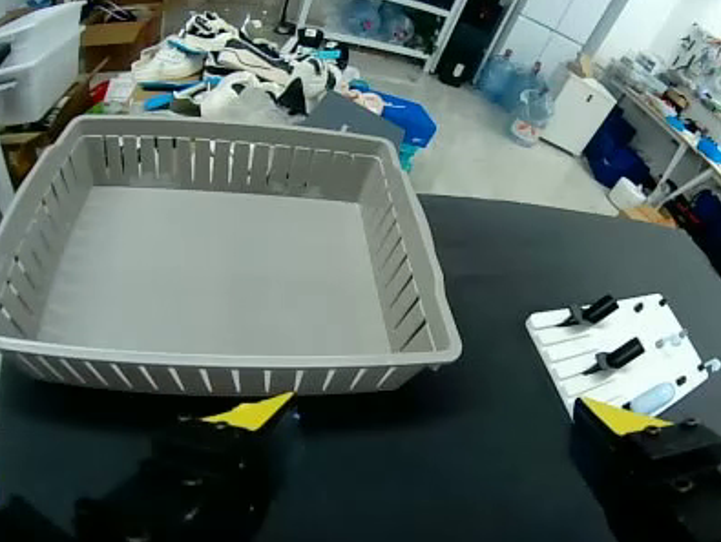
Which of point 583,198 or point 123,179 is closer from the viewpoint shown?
point 123,179

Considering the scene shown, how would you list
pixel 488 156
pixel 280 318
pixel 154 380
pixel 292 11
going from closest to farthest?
pixel 154 380 < pixel 280 318 < pixel 488 156 < pixel 292 11

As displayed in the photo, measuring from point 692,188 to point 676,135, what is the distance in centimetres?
45.7

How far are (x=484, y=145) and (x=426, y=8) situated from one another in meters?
1.28

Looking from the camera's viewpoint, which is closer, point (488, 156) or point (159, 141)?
point (159, 141)

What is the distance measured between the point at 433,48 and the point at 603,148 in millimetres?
1640

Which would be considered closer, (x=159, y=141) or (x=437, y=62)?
(x=159, y=141)

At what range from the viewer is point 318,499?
225 mm

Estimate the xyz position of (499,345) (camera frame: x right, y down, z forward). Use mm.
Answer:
(129, 72, 342)

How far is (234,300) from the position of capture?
311mm

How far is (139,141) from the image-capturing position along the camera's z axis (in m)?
0.32

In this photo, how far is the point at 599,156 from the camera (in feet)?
8.40

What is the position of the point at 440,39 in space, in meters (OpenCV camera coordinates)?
(0.573, -1.896, 2.691)

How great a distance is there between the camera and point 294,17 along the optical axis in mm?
2678

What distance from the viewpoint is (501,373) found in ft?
1.06

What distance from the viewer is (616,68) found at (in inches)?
99.04

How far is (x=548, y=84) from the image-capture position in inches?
97.98

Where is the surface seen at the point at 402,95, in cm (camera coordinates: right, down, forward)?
(25.5, -122.6, 249.8)

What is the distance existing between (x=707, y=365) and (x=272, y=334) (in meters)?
0.55

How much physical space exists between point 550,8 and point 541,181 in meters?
1.71

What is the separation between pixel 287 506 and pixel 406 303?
176mm

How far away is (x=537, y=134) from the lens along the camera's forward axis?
240.7cm

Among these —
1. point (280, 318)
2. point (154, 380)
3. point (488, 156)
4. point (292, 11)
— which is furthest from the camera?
point (292, 11)
